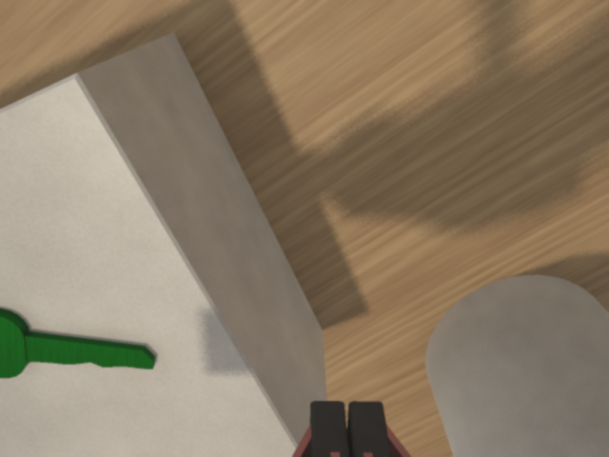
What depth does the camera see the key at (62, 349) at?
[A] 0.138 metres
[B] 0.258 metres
A
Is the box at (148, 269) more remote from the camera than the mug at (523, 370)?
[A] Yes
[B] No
B
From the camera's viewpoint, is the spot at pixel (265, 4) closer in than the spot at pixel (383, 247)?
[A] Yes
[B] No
A
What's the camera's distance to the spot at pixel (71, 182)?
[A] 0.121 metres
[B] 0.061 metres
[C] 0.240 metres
A
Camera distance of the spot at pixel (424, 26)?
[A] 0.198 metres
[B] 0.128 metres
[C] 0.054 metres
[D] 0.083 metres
A
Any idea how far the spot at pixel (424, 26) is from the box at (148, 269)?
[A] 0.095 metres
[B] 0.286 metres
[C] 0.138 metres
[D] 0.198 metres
C
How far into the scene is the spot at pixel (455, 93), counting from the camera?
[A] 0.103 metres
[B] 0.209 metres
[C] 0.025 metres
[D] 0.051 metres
B
